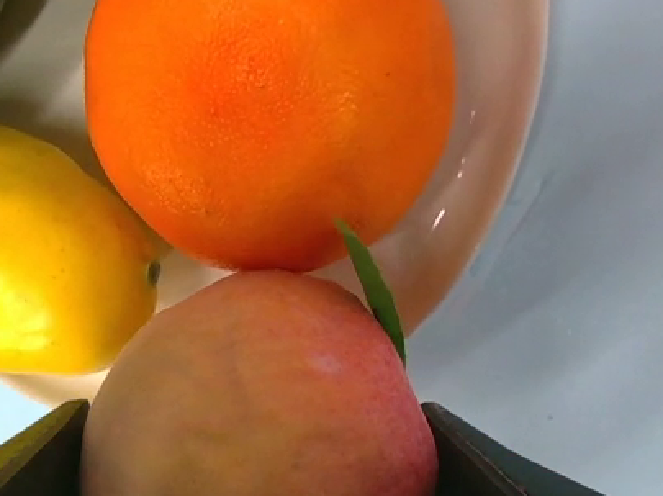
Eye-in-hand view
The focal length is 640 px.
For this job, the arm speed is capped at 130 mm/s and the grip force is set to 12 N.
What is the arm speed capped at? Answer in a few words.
130 mm/s
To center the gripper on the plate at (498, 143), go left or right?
right
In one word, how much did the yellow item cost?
Unknown
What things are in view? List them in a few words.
Orange, lemon-like yellow fruit, peach with a green leaf, plate, gripper fingers
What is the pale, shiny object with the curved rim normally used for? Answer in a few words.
Holding or serving food
